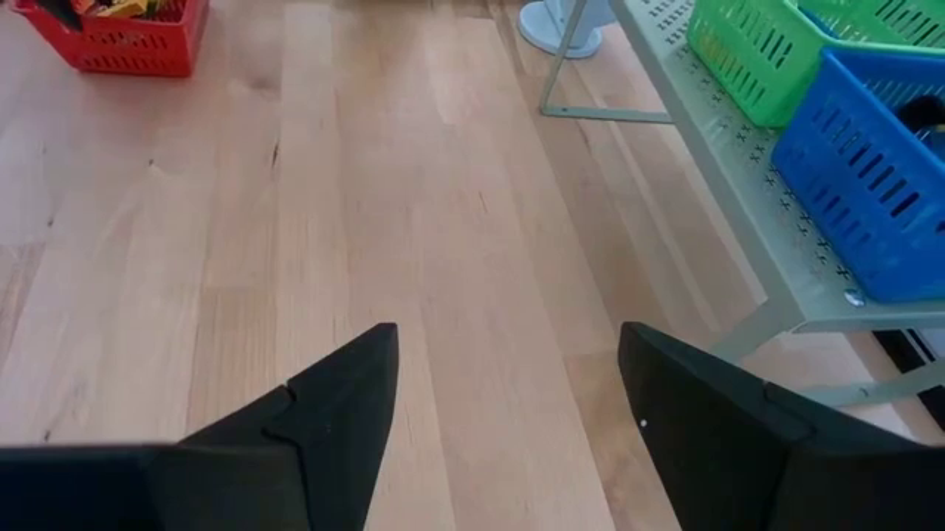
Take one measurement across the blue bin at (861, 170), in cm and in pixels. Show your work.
Physical span ≈ 10.6 cm
Opposite edges: (858, 52), (858, 280)
Apparent span = 280 − 52 = 228 px
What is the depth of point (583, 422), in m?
0.31
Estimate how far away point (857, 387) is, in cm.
37.0
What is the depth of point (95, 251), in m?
0.31
